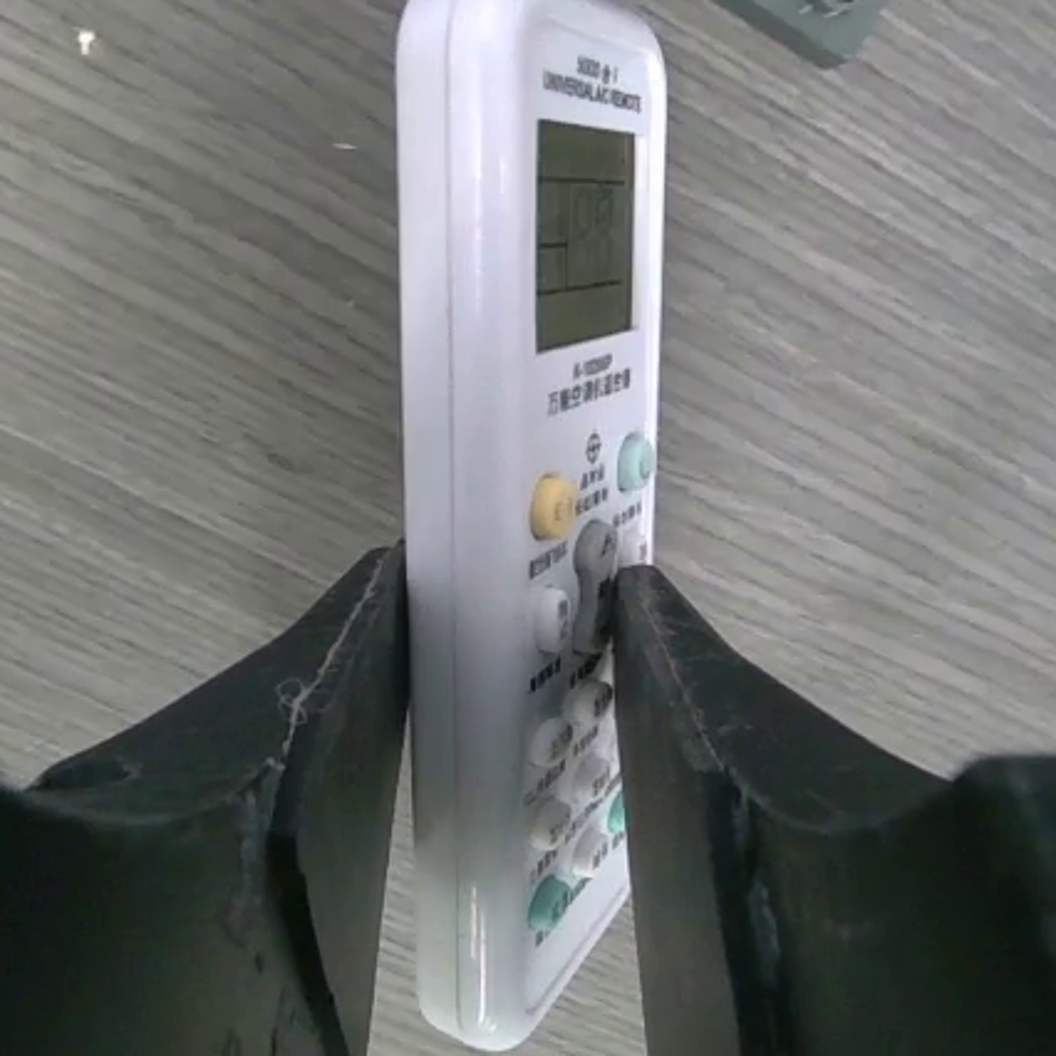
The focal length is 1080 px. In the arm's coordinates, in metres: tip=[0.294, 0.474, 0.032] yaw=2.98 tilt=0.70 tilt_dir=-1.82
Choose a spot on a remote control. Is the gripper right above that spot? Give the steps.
Remote control: at (529, 65)
Going straight down, the gripper lands at: (509, 586)
Error right in the picture ≈ 0.001 m
Error up in the picture ≈ 0.064 m
Picture right, in the arm's axes = (cos(yaw), sin(yaw)) = (cos(2.98), sin(2.98)) = (-0.987, 0.161)
Picture up, in the arm's axes = (-sin(yaw), cos(yaw)) = (-0.161, -0.987)
Move = error right * picture right + error up * picture up = 0.001 * (-0.987, 0.161) + 0.064 * (-0.161, -0.987) = (-0.011, -0.063) m
Target = tip + move = (0.294, 0.474) + (-0.011, -0.063) = (0.283, 0.411) m
Length of the move = sqrt((-0.011)^2 + (-0.063)^2) = 0.064 m
Lined up (within 0.02 m)? 0.064 >= 0.02, so no
